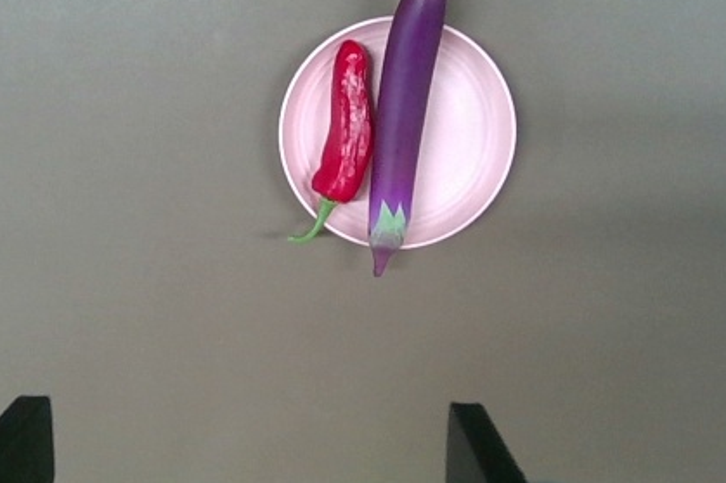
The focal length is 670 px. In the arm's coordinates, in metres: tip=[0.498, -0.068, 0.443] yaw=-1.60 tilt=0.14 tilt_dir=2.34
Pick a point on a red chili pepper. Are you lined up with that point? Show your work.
Red chili pepper: at (347, 151)
Where the gripper would land: (327, 172)
Offset right in the picture ≈ 0.016 m
Offset up in the picture ≈ 0.018 m
Picture right, in the arm's axes = (cos(yaw), sin(yaw)) = (cos(-1.60), sin(-1.60)) = (-0.029, -1.000)
Picture up, in the arm's axes = (-sin(yaw), cos(yaw)) = (1.000, -0.029)
Move = offset right × picture right + offset up × picture up = 0.016 × (-0.029, -1.000) + 0.018 × (1.000, -0.029) = (0.018, -0.017) m
New position = tip + move = (0.498, -0.068) + (0.018, -0.017) = (0.516, -0.085) m
Distance to move = √(0.018² + (-0.017)²) = 0.025 m
Lined up (within 0.02 m)? 0.025 ≥ 0.02, so no
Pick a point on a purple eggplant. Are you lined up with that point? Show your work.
Purple eggplant: at (420, 12)
Where the gripper would land: (327, 172)
Offset right in the picture ≈ 0.072 m
Offset up in the picture ≈ 0.126 m
Picture right, in the arm's axes = (cos(yaw), sin(yaw)) = (cos(-1.60), sin(-1.60)) = (-0.029, -1.000)
Picture up, in the arm's axes = (-sin(yaw), cos(yaw)) = (1.000, -0.029)
Move = offset right × picture right + offset up × picture up = 0.072 × (-0.029, -1.000) + 0.126 × (1.000, -0.029) = (0.124, -0.076) m
New position = tip + move = (0.498, -0.068) + (0.124, -0.076) = (0.622, -0.144) m
Distance to move = √(0.124² + (-0.076)²) = 0.145 m
Lined up (within 0.02 m)? 0.145 ≥ 0.02, so no
